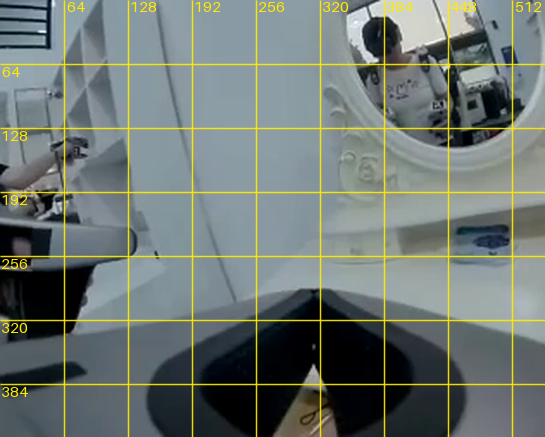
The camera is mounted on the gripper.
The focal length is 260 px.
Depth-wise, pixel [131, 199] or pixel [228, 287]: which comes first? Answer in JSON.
{"value": "pixel [228, 287]"}
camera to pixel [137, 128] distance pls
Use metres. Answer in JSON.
{"value_m": 0.887}
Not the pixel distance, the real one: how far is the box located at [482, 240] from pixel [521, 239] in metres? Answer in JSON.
{"value_m": 0.080}
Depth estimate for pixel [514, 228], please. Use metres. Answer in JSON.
{"value_m": 0.411}
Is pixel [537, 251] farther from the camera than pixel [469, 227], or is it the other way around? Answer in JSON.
{"value": "pixel [469, 227]"}
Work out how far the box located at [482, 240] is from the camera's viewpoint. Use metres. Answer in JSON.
{"value_m": 0.430}
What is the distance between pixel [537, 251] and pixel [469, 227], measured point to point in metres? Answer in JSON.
{"value_m": 0.170}
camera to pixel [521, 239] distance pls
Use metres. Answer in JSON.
{"value_m": 0.378}
